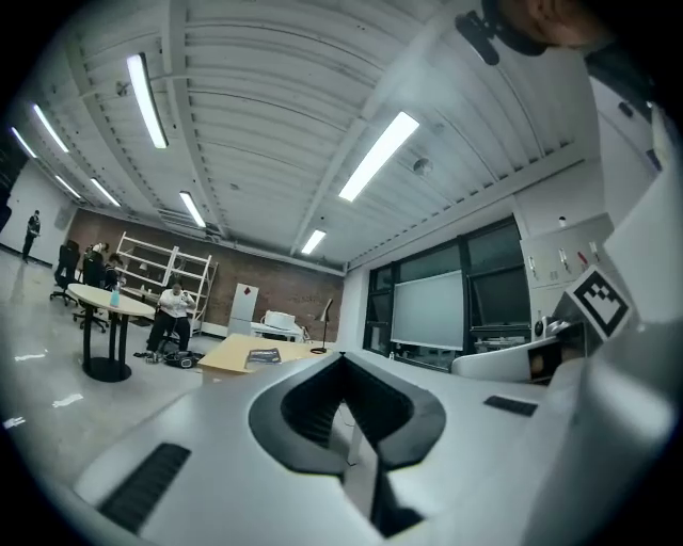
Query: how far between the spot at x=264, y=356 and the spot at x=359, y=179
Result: Roughly 1.80 m.
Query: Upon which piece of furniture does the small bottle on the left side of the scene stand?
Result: The bottle stands on the round table with dark legs.
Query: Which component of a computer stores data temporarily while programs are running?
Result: Random-access memory (RAM)
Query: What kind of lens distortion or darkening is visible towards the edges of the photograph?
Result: The image has a strong fisheye distortion, with curved lines and black corners.
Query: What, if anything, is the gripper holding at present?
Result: The gripper does not appear to be holding anything.
